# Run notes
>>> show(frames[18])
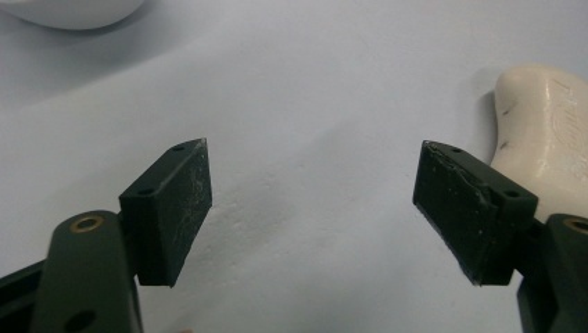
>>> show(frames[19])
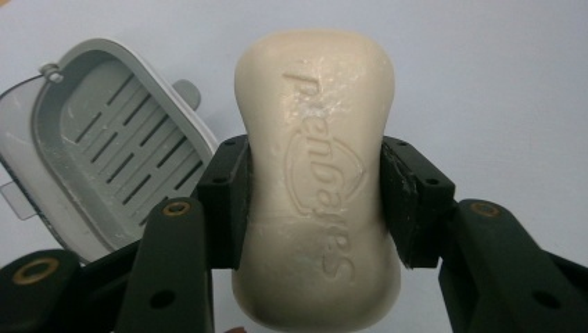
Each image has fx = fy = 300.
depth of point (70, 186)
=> Roughly 6.7 inches.
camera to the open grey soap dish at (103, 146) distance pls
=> 7.0 inches or so.
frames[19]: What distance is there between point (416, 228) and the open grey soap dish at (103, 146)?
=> The distance is about 7.1 inches.
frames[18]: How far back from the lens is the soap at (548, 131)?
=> It's about 5.7 inches away.
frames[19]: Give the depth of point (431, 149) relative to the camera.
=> Roughly 7.9 inches.
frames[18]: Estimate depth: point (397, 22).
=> Around 7.8 inches.
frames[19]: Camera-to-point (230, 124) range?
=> I'd estimate 8.1 inches.
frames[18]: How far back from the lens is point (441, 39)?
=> Looks like 7.9 inches.
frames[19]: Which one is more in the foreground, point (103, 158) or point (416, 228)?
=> Point (416, 228) is nearer the lens.
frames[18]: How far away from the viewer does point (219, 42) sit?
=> It's about 6.7 inches away.
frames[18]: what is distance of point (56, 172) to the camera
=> Its depth is about 5.2 inches.
